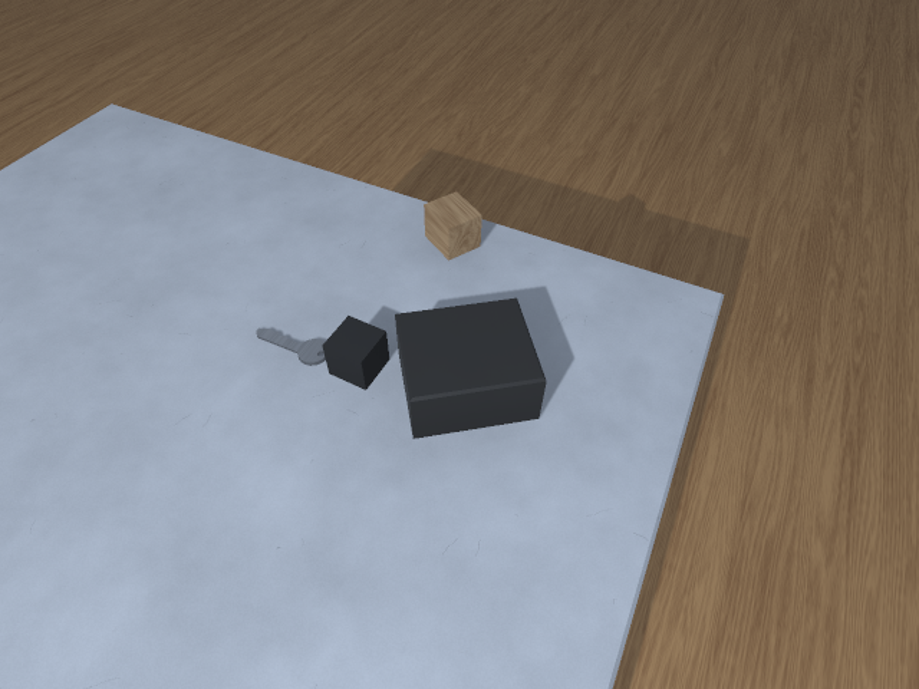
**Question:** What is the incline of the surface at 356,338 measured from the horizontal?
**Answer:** 0 deg.

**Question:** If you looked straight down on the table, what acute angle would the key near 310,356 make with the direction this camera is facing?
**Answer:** 75 deg.

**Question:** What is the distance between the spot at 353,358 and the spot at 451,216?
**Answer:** 0.130 m.

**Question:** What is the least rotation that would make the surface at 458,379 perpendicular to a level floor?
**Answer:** 90 deg.

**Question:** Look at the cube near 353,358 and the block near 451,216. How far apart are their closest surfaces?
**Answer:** 0.092 m.

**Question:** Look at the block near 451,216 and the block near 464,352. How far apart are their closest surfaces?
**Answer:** 0.076 m.

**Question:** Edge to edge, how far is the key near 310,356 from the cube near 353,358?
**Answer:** 0.008 m.

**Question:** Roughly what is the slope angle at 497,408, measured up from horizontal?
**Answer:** 90 deg.

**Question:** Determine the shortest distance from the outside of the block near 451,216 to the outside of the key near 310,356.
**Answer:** 0.105 m.

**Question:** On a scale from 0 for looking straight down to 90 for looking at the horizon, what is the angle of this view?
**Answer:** 40 deg.

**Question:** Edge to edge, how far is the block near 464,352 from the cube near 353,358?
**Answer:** 0.006 m.

